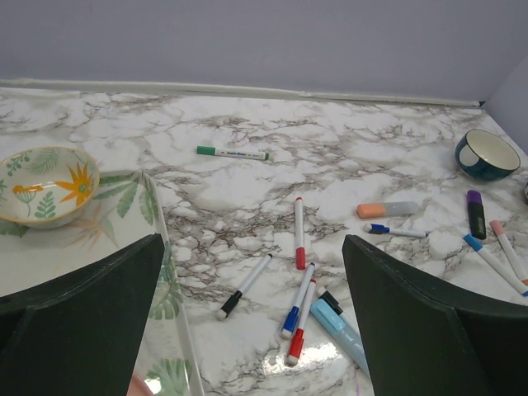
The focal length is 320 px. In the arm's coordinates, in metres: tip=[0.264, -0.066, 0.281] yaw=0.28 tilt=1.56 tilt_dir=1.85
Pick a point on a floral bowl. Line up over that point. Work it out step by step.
Floral bowl: at (48, 183)
Where the gripper would land: (211, 371)
Error right in the image ~ -0.243 m
Error up in the image ~ 0.212 m
Image right, in the arm's axes = (cos(yaw), sin(yaw)) = (cos(0.28), sin(0.28)) = (0.961, 0.276)
Image up, in the arm's axes = (-sin(yaw), cos(yaw)) = (-0.276, 0.961)
Move = error right * image right + error up * image up = -0.243 * (0.961, 0.276) + 0.212 * (-0.276, 0.961) = (-0.292, 0.137) m
New position = tip + move = (0.264, -0.066) + (-0.292, 0.137) = (-0.028, 0.071) m
Length of the move = sqrt((-0.292)**2 + 0.137**2) = 0.323 m
Lined up to begin with (within 0.02 m)? 0.323 >= 0.02, so no
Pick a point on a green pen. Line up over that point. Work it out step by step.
Green pen: at (206, 150)
Where the gripper would land: (211, 371)
Error right in the image ~ -0.043 m
Error up in the image ~ 0.331 m
Image right, in the arm's axes = (cos(yaw), sin(yaw)) = (cos(0.28), sin(0.28)) = (0.961, 0.276)
Image up, in the arm's axes = (-sin(yaw), cos(yaw)) = (-0.276, 0.961)
Move = error right * image right + error up * image up = -0.043 * (0.961, 0.276) + 0.331 * (-0.276, 0.961) = (-0.133, 0.306) m
New position = tip + move = (0.264, -0.066) + (-0.133, 0.306) = (0.131, 0.240) m
Length of the move = sqrt((-0.133)**2 + 0.306**2) = 0.334 m
Lined up to begin with (within 0.02 m)? 0.334 >= 0.02, so no
